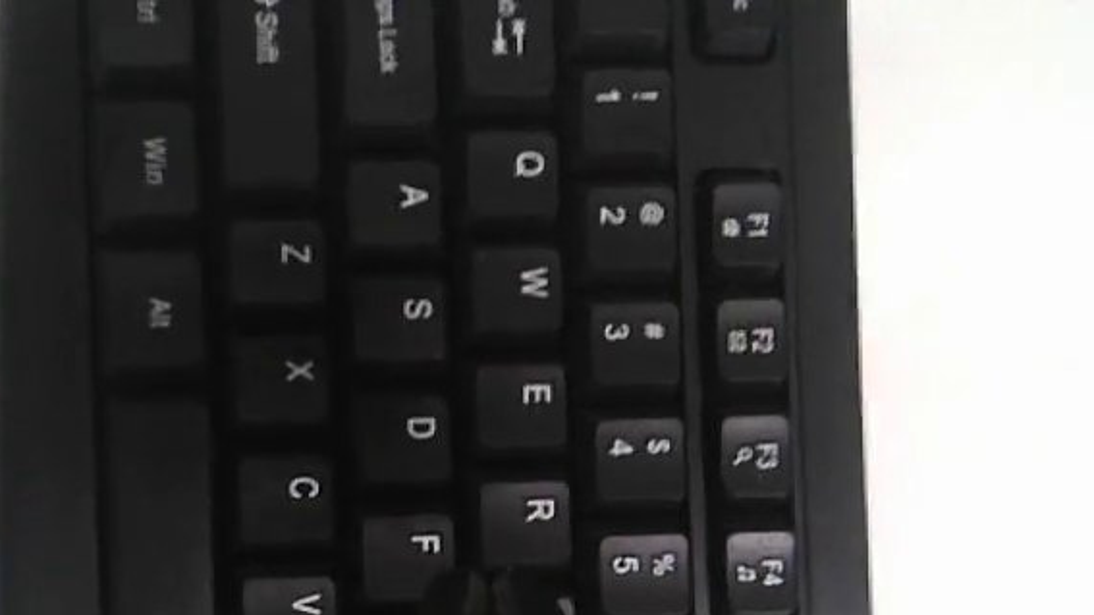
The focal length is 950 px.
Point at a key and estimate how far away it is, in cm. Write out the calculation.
Location: (269, 47)
Edge pixels: (220, 99), (316, 96)
Size in the image = √((316 − 220)² + (99 − 96)²) = 96 px
True size ≈ 1.5 cm
Depth = focal length × true size ÷ size in the image = 950 × 1.5 ÷ 96 = 14.8 cm
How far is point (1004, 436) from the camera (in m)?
0.17
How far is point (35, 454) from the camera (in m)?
0.15
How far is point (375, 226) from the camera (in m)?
0.15
